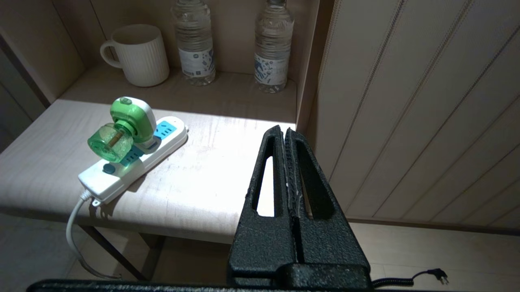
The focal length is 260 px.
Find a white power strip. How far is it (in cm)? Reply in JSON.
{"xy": [107, 179], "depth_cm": 37.2}
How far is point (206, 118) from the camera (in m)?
0.51
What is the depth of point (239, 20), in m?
0.53
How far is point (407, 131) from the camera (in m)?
0.71
